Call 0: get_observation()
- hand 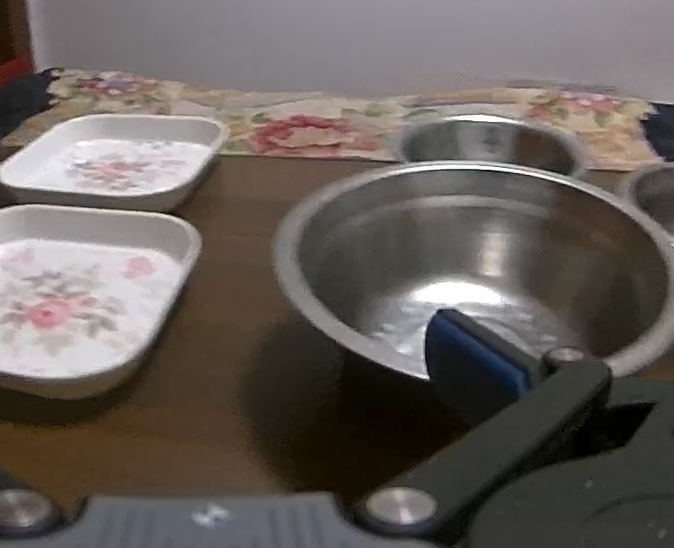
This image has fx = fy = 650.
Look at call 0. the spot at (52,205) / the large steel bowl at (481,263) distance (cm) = 28
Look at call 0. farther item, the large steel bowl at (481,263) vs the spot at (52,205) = spot at (52,205)
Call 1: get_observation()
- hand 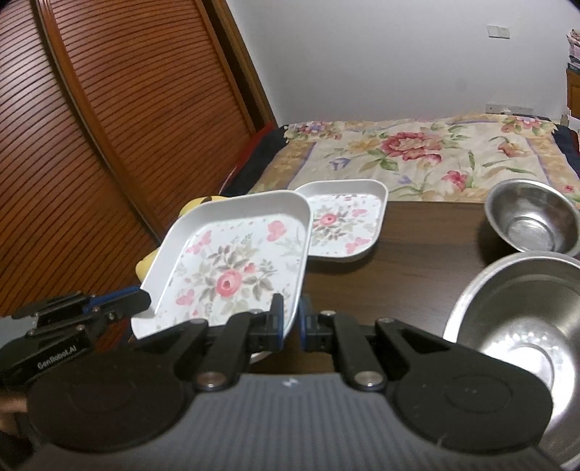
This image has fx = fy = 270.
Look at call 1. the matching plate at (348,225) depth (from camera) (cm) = 32
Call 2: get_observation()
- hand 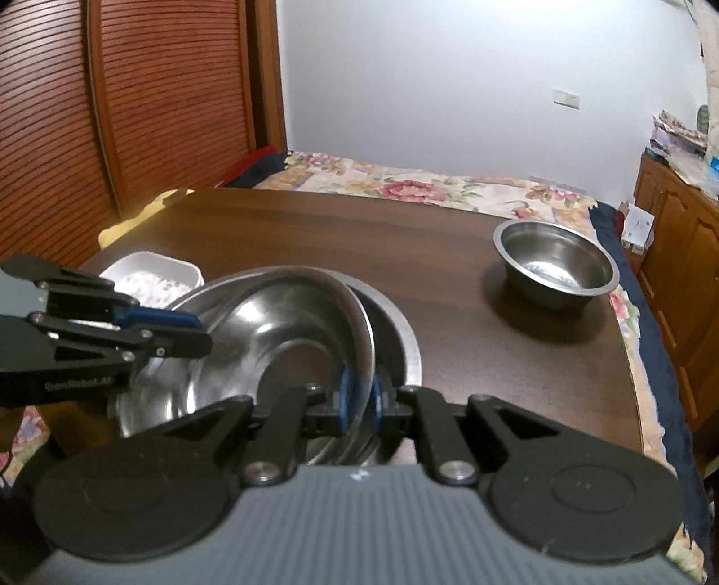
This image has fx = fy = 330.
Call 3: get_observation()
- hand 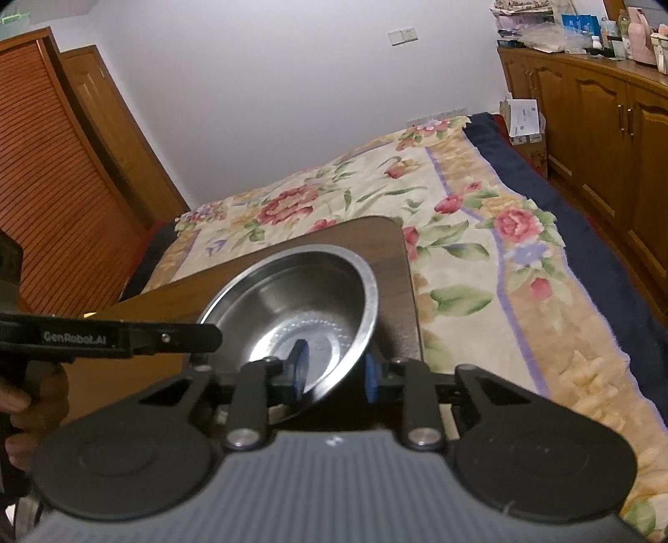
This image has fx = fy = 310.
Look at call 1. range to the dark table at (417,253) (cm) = 26
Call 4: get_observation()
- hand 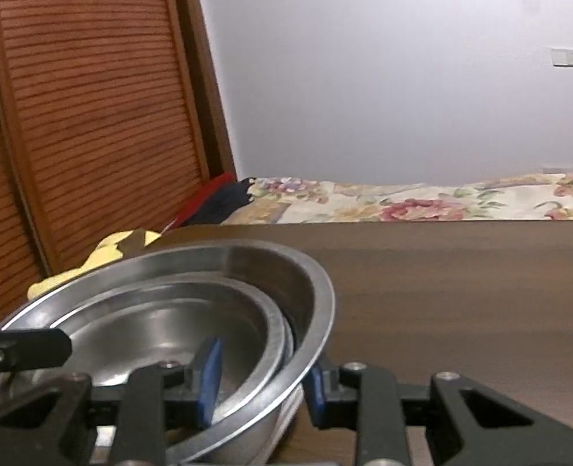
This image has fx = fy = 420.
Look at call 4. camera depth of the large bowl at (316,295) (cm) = 15
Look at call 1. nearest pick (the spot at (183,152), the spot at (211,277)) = spot at (211,277)
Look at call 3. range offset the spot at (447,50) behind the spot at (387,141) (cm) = 26
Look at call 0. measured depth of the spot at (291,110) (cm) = 140
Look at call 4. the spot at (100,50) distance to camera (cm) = 103
